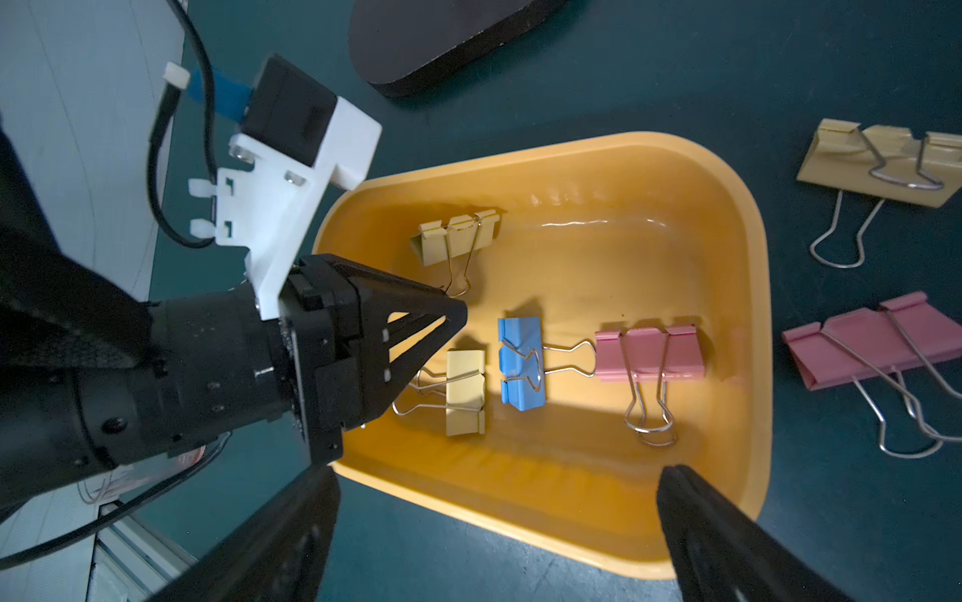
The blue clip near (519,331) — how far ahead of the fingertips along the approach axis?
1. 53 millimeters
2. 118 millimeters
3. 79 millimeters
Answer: 2. 118 millimeters
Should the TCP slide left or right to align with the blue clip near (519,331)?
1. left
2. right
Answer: 2. right
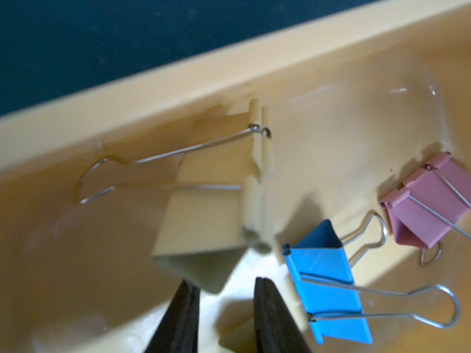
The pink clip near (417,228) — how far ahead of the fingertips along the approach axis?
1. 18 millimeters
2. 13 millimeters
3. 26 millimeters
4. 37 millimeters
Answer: 4. 37 millimeters
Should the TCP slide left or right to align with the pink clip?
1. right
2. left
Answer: 1. right
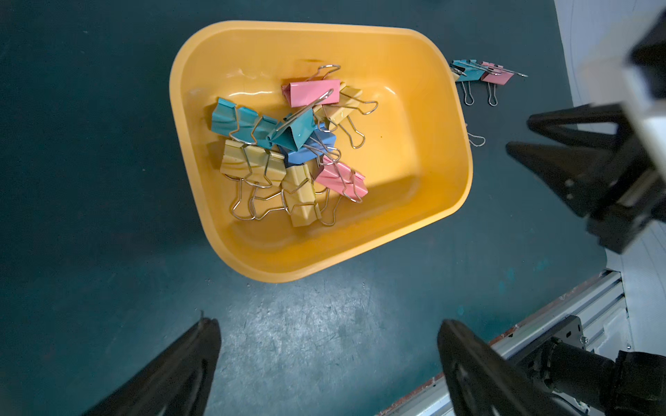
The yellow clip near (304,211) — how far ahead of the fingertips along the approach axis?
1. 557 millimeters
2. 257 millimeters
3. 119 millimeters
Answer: 3. 119 millimeters
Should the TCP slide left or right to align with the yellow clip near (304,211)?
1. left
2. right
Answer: 1. left
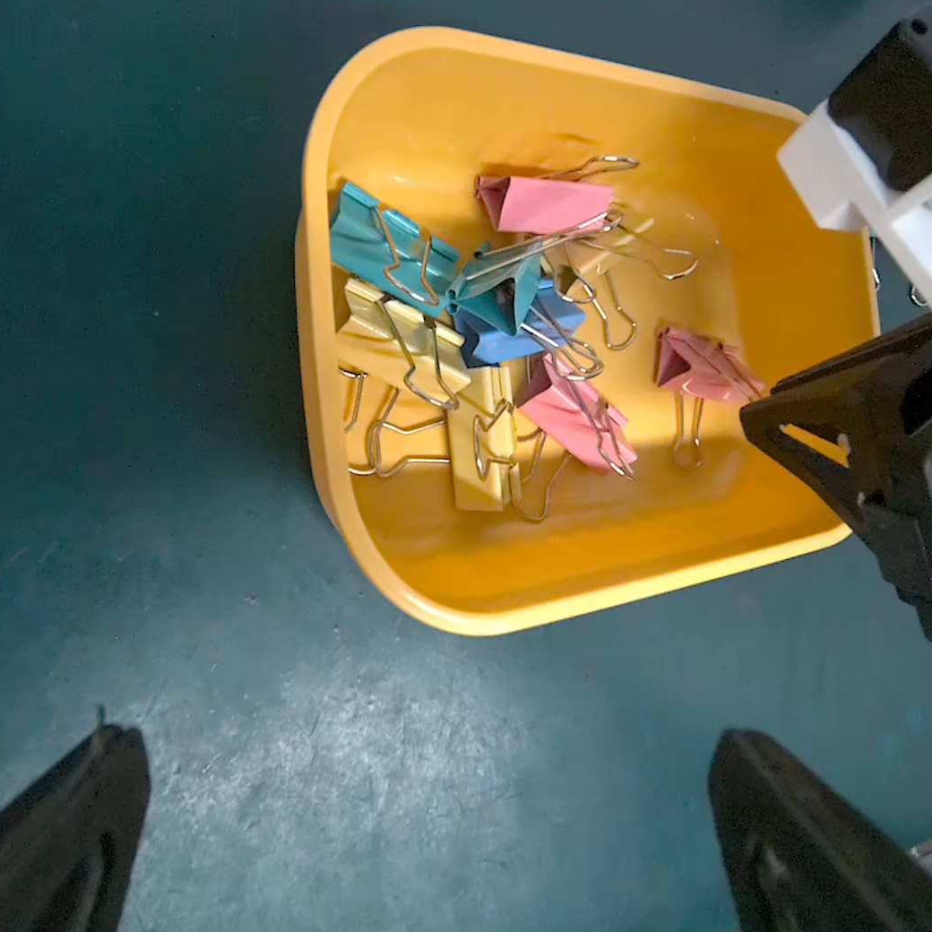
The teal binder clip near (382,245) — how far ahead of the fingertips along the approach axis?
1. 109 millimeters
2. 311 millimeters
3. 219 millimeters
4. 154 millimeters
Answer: 4. 154 millimeters
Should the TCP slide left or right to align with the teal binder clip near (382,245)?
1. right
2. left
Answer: 2. left
